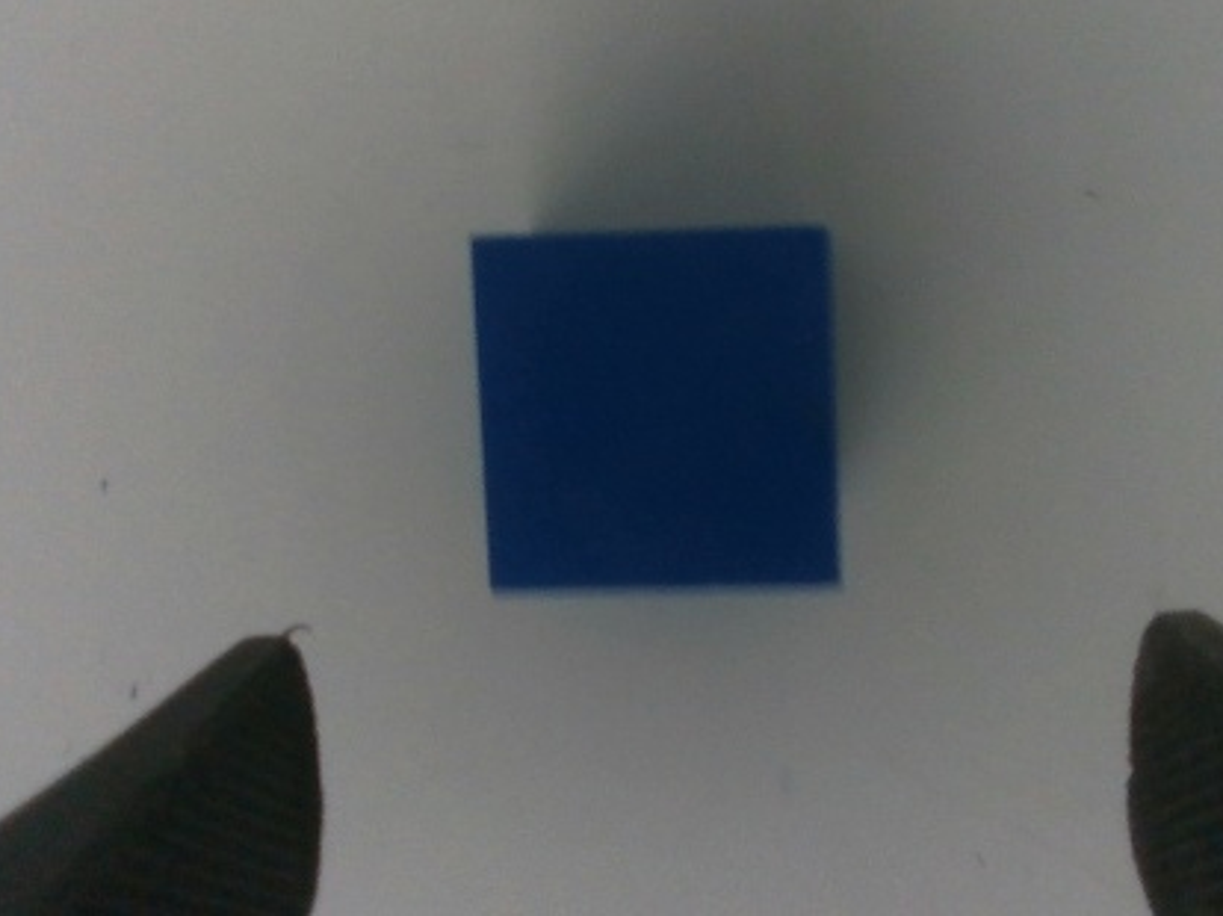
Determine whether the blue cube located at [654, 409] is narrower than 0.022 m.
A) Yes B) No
B
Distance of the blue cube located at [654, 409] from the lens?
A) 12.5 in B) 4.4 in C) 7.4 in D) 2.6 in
C
